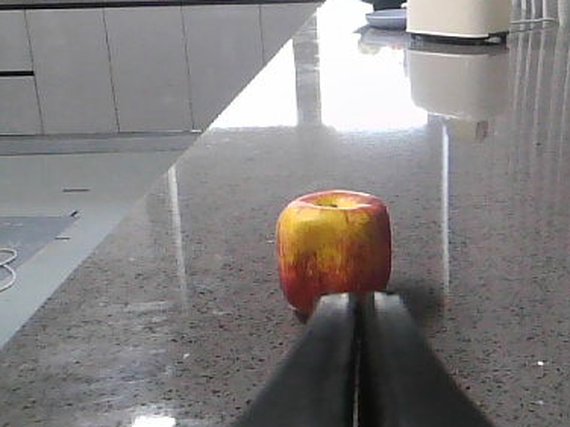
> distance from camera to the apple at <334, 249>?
about 0.414 m
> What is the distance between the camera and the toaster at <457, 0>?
about 1.634 m
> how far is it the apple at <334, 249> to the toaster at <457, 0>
about 1.368 m
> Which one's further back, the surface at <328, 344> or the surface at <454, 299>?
the surface at <454, 299>
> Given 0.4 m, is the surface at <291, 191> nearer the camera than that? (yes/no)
no
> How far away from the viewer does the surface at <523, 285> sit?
about 0.456 m
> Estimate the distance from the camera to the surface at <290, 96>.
about 1.116 m
